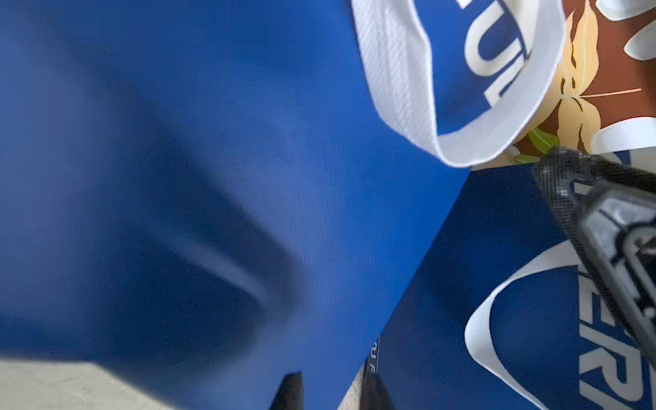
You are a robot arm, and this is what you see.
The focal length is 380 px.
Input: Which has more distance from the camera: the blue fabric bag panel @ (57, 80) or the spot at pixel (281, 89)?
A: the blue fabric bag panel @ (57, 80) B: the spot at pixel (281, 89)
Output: B: the spot at pixel (281, 89)
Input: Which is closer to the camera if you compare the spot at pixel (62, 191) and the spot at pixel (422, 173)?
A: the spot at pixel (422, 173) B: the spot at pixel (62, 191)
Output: B: the spot at pixel (62, 191)
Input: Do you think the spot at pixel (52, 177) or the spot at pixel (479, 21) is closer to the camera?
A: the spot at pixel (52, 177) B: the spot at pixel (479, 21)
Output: A: the spot at pixel (52, 177)
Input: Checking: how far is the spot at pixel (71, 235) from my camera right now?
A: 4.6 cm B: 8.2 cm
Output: B: 8.2 cm
